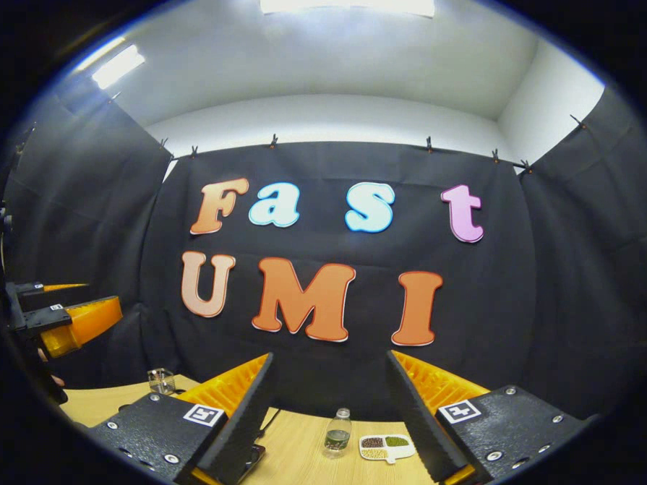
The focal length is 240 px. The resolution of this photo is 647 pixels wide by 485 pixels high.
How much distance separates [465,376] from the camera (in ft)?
1.96

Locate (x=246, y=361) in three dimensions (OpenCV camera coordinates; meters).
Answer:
(-0.298, 0.510, 0.744)

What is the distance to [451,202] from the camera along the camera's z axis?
0.82 meters

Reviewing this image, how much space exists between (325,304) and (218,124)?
7.588 feet

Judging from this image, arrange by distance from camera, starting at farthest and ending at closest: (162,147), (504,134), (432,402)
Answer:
(504,134) > (162,147) > (432,402)

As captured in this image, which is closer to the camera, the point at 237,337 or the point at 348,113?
the point at 237,337

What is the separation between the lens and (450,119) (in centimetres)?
184.1

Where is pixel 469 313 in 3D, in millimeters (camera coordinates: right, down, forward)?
(526, 283, 677)

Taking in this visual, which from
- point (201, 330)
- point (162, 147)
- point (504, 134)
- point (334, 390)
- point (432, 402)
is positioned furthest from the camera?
point (504, 134)

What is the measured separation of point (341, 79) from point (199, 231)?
2.17 metres

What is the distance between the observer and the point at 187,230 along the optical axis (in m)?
0.95

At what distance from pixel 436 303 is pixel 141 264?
129.9 centimetres

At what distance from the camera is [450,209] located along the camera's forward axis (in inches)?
31.90

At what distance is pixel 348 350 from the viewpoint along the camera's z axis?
70.8cm

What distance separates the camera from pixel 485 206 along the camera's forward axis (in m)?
0.80

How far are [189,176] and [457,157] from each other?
135.6 cm

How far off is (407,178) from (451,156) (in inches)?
12.16

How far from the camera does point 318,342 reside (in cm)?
72.9

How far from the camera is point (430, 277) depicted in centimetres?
74.1

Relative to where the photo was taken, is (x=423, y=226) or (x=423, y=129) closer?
(x=423, y=226)

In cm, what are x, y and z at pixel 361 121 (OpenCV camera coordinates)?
(34.6, -128.6, 186.3)

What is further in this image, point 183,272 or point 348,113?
point 348,113

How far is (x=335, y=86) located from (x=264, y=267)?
228.1 centimetres
